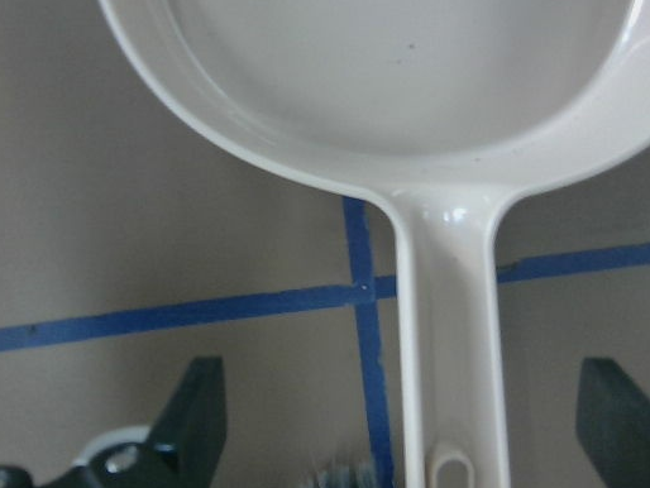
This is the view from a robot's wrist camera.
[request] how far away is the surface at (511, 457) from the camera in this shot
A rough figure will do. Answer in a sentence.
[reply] The z-distance from the camera to the surface at (511, 457) is 253 mm.
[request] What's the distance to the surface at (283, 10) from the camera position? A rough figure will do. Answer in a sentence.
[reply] Along the camera's viewing axis, the surface at (283, 10) is 216 mm out.
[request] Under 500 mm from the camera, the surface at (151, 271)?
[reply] yes
